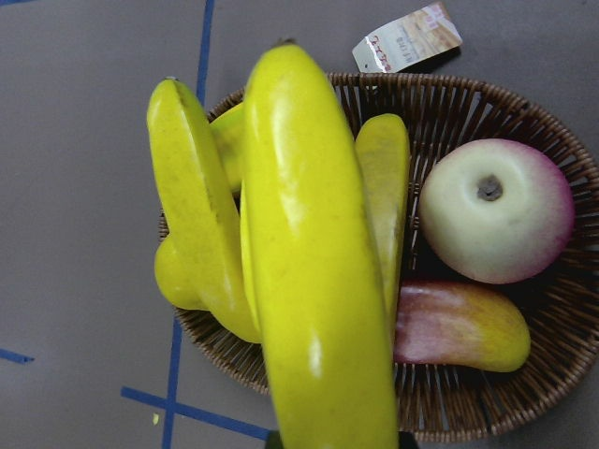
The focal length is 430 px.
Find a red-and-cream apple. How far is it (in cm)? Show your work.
Location: (496, 208)
Edges: (447, 154), (546, 267)
Size in pixels = sqrt((546 - 447)**2 + (267 - 154)**2) = 150 px
Actual size ~ 8.0 cm
Depth = focal length * actual size / size in pixels = 430 * 8.0 / 150 = 22.9 cm
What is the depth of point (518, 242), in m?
0.220
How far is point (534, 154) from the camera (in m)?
0.226
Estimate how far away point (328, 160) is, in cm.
13.1
